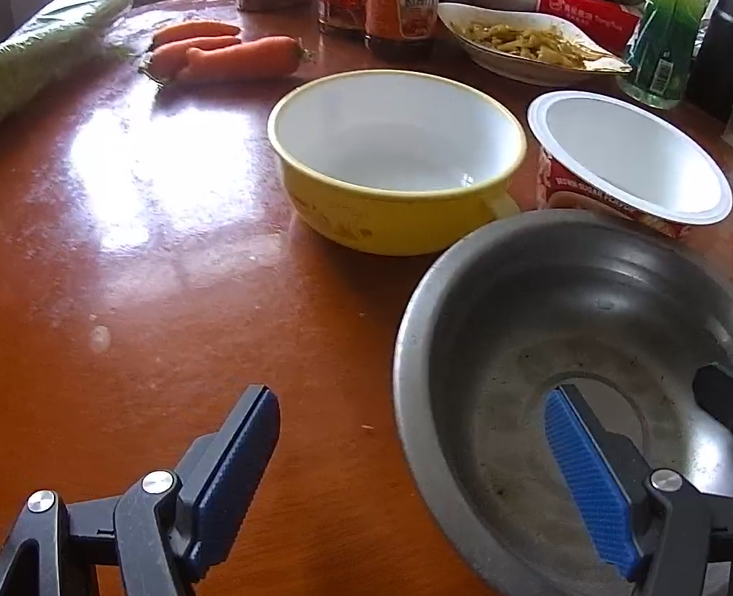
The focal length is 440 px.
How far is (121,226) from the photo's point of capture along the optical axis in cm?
20.4

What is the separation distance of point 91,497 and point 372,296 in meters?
0.136

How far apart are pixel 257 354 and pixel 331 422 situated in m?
0.039

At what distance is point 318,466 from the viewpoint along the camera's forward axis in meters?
0.137

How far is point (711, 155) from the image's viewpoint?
0.925 feet

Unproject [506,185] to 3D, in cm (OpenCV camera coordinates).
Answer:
(5.3, -4.3, 15.9)

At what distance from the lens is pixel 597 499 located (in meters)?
0.075

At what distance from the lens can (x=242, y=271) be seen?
187 mm

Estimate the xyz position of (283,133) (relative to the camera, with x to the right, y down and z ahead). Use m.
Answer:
(-0.037, -0.071, 0.182)

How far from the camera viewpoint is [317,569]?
4.56 inches

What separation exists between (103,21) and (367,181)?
1.274 feet

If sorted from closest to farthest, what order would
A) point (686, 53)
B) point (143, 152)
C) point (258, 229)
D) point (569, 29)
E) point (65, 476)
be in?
1. point (65, 476)
2. point (258, 229)
3. point (143, 152)
4. point (686, 53)
5. point (569, 29)

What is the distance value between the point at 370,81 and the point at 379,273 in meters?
0.106

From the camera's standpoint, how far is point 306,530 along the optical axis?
0.124 m

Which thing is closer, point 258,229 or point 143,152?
point 258,229

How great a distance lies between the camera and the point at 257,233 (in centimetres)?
20.2

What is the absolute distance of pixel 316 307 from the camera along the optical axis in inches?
6.94

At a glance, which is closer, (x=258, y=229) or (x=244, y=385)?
(x=244, y=385)

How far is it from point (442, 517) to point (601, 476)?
3.5 cm

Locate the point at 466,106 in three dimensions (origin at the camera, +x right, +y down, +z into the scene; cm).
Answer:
(4.9, -9.8, 20.6)

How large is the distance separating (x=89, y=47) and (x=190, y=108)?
23.2 cm

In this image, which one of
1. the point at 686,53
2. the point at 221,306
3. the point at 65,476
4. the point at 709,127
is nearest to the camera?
the point at 65,476

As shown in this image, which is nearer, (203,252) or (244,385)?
(244,385)
